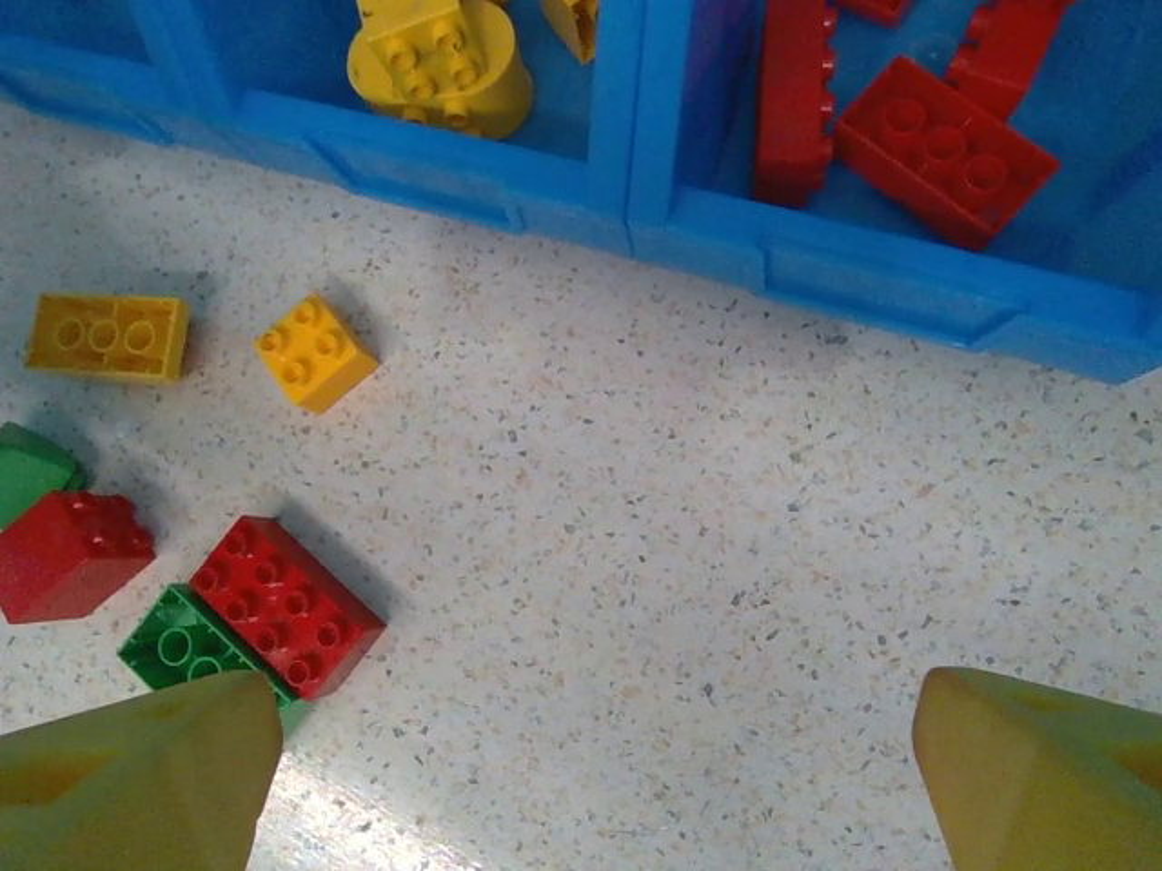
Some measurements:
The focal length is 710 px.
If the arm picks up objects in order from the left of the image to the right, which does it grab first, the small yellow lego near column 313, row 354 or the green brick near column 39, row 467?
the green brick
In 'from the camera, the small yellow lego near column 313, row 354 is on the ___ of the green brick near column 39, row 467', which option is correct, left or right?
right
